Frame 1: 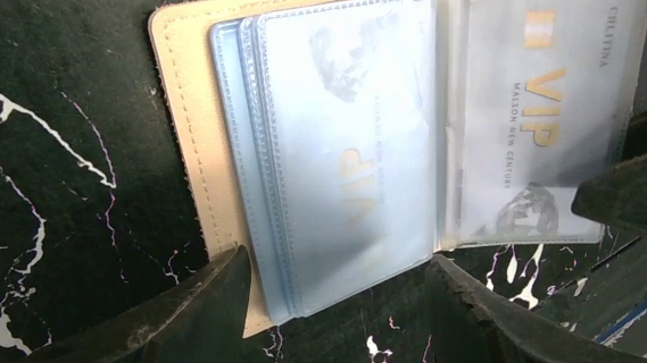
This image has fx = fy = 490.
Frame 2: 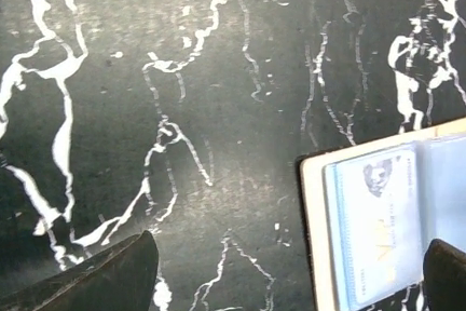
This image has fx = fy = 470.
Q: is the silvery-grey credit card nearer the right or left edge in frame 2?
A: Right
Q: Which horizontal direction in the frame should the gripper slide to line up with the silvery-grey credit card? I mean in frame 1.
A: Right
